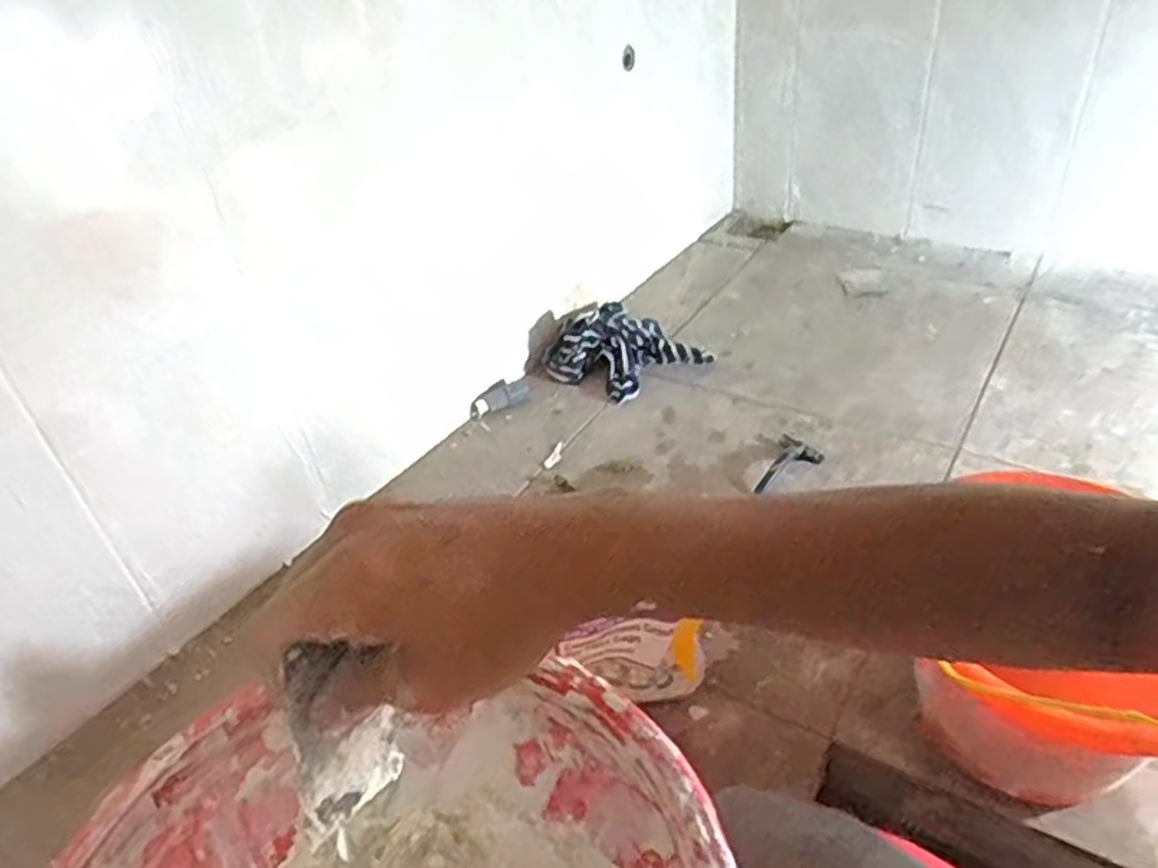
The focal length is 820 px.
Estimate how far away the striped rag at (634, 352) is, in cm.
134.3
